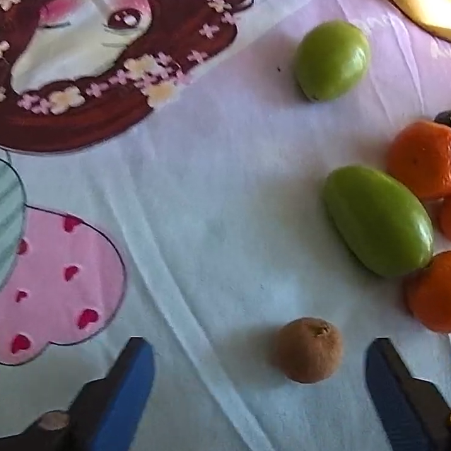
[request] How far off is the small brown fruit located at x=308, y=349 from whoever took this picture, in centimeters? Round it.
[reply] 13 centimeters
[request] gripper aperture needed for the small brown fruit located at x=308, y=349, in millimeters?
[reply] 26 millimeters
